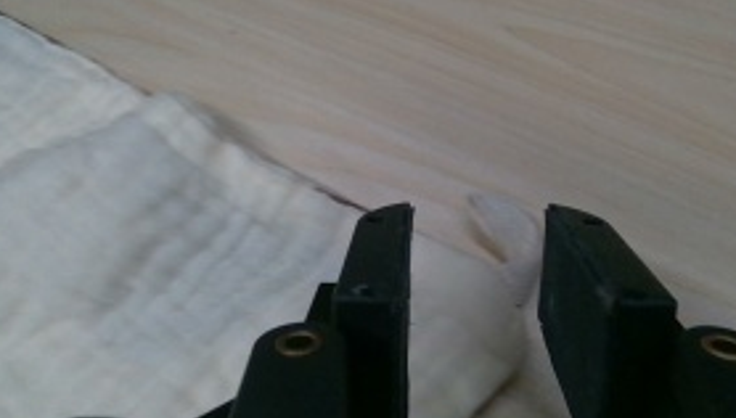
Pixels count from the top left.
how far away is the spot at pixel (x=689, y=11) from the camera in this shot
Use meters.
Around 0.162 meters.
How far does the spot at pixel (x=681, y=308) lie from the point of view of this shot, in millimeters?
Roughly 124 millimeters from the viewpoint.
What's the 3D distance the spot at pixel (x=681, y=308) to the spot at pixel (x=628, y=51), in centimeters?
Roughly 7.7 centimeters in a straight line.
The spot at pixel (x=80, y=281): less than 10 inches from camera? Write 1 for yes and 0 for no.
1
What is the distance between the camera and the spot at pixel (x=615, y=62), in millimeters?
Its depth is about 158 millimeters.
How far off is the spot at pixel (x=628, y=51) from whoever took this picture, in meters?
Roughly 0.159 meters.
